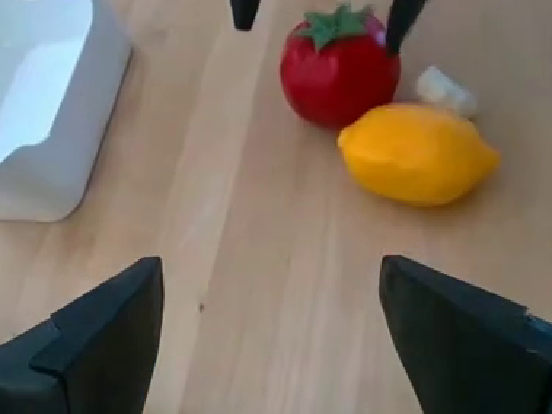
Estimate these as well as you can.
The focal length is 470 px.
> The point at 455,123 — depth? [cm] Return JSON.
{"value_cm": 24.9}
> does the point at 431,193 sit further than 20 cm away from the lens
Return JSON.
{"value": true}
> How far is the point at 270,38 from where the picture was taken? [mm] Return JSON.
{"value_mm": 360}
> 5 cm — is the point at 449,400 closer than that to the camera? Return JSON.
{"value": false}
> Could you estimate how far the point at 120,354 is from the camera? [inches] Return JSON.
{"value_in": 3.0}
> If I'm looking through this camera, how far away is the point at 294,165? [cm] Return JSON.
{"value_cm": 30.7}
